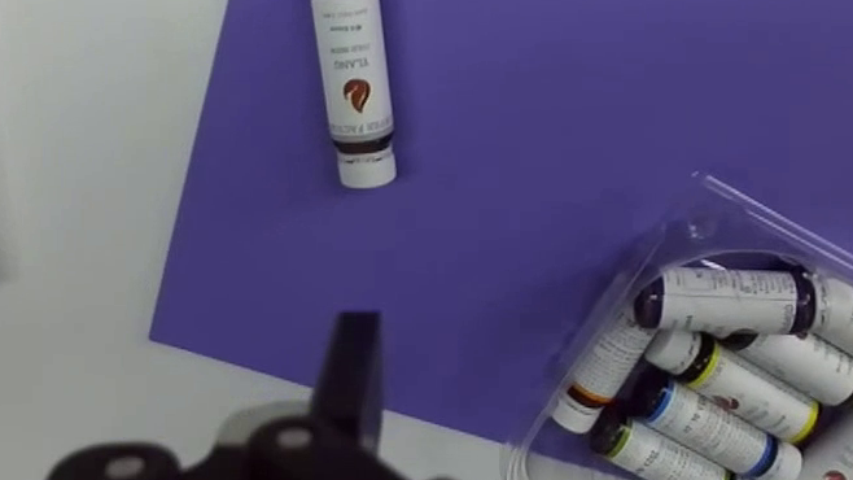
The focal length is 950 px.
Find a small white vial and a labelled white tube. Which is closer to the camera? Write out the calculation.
Small white vial: at (345, 1), depth: about 32.9 cm
Labelled white tube: at (852, 443), depth: about 40.3 cm
Depths: 32.9 < 40.3
Closer: small white vial
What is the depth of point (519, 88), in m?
0.364
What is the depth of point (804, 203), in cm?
38.5
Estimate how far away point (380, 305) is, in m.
0.405
